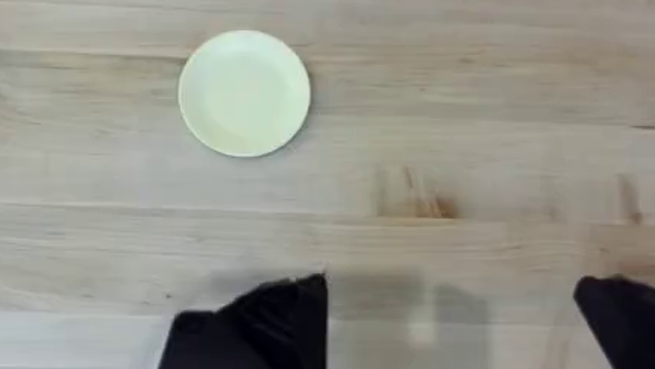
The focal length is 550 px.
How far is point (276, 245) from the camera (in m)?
0.479
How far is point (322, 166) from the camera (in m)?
0.488
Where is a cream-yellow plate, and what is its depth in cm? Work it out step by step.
Location: (246, 90)
Opposite edges: (179, 93), (310, 93)
Apparent size = 310 - 179 = 131 px
Real size: about 11.5 cm
Depth = focal length * real size / apparent size = 550 * 11.5 / 131 = 48.3 cm
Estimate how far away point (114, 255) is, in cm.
47.3
